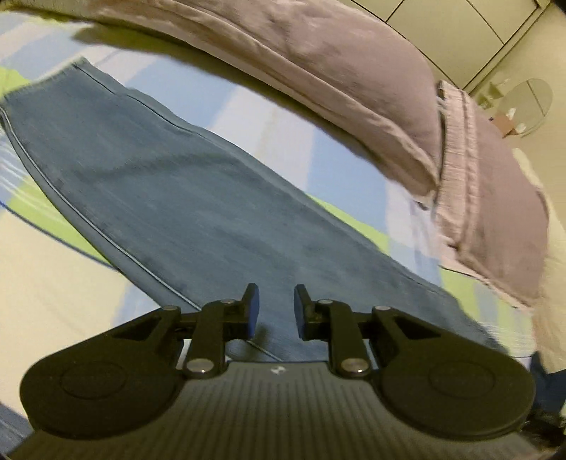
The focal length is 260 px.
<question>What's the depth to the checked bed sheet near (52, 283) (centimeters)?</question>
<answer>Approx. 15.2 centimeters.</answer>
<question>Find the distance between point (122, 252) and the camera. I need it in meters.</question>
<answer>Approx. 0.198 meters.</answer>
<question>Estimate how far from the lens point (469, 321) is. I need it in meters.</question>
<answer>Approx. 0.368 meters.</answer>
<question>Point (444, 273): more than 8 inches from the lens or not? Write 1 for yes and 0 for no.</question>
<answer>1</answer>
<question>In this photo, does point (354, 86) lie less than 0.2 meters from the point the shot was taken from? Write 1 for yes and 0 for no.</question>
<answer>0</answer>
